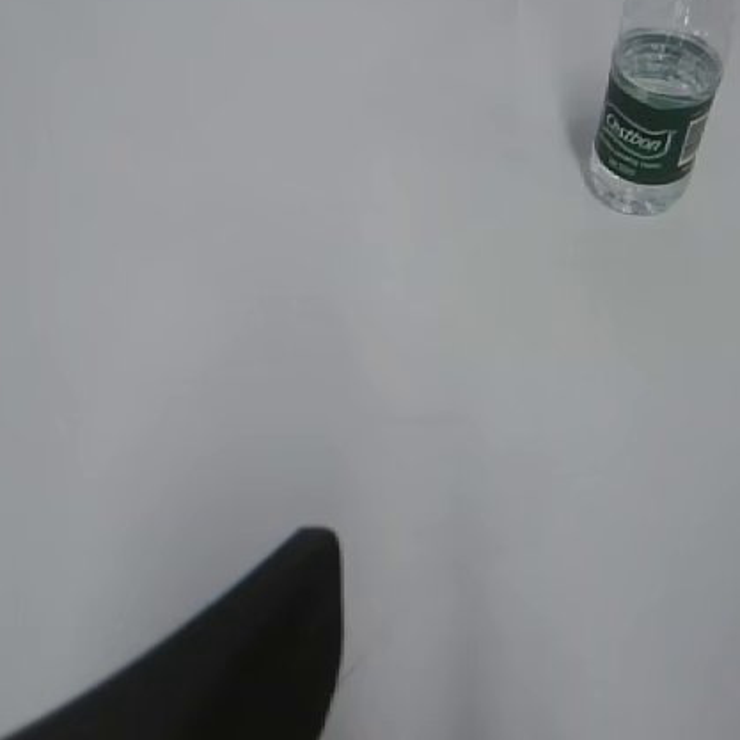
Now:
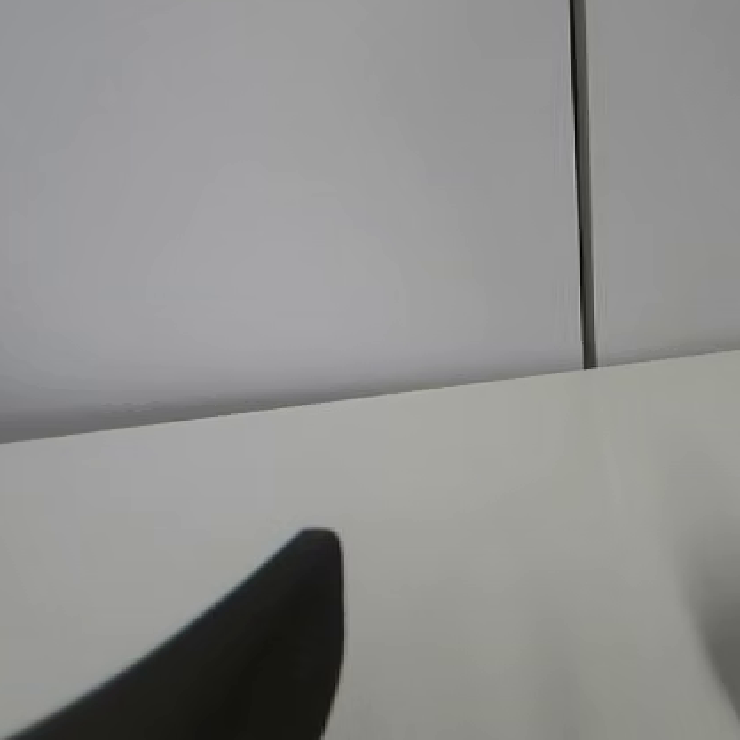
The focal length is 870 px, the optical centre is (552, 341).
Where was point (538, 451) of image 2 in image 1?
[471, 7]
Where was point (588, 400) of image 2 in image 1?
out of view
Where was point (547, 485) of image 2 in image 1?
[475, 30]
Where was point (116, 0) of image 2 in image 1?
out of view
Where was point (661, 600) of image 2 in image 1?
[545, 107]
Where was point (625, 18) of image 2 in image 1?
out of view
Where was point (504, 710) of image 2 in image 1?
[435, 150]
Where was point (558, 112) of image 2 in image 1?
out of view
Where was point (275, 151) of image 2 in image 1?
out of view
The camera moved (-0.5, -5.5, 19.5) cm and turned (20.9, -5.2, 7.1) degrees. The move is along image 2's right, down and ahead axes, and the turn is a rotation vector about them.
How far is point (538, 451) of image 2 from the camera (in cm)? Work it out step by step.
In image 1: (471, 7)
Lens distortion: small
Corrected for the turn = (471, 7) rotated by (-20.9, 5.2, -7.1) degrees = (535, 346)
Parallax in y = 346 - 451 = -105 px
Pixels from centre = 346 - 341 = 5 px
Depth = (focal length × move down - pixels from centre × move ahead) / parallax = (870 × (-5.5) - 5 × 19.5) / (-105) = (-4785 - 97.5) / (-105) = -4882.5 / (-105) = 46.5 cm
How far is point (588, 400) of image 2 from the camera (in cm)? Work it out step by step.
In image 1: out of view, so can't triangulate
Depth by eye ≈ 51.1 cm
